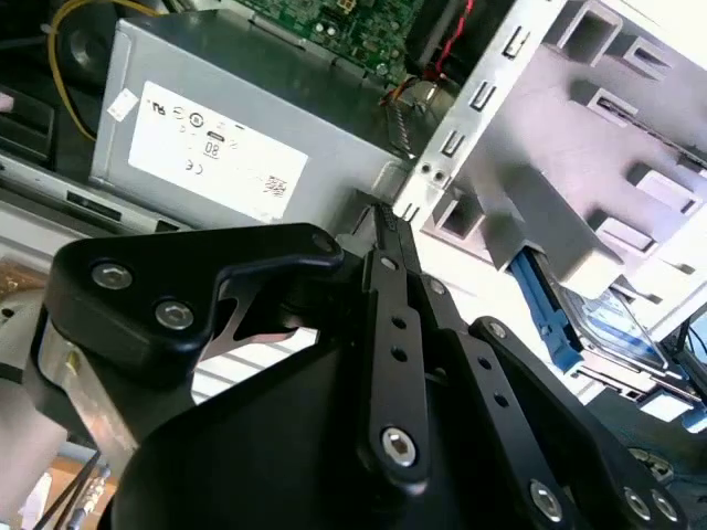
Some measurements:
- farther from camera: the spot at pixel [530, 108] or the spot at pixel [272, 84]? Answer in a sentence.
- Depth comparison of the spot at pixel [530, 108] and the spot at pixel [272, 84]: the farther is the spot at pixel [530, 108].
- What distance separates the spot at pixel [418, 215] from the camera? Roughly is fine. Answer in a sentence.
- From the lens, the spot at pixel [418, 215] is about 206 millimeters away.
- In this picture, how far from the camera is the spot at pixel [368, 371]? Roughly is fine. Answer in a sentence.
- The spot at pixel [368, 371] has a depth from the camera of 78 millimeters.
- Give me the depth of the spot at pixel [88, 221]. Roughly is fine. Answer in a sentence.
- The spot at pixel [88, 221] is at a depth of 217 millimeters.
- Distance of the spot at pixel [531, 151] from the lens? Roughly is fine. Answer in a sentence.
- The camera sees the spot at pixel [531, 151] at a depth of 350 millimeters.
